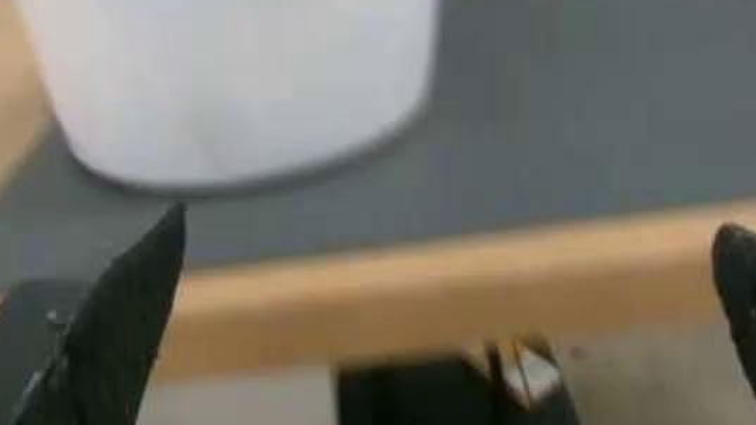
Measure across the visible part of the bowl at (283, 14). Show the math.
Physical size ≈ 18.2 cm
Opposite edges: (28, 34), (438, 3)
Size in the image = √((438 − 28)² + (34 − 3)²) = 411 px
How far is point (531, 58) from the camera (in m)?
0.41
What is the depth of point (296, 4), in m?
0.27
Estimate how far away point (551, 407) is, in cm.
134.0
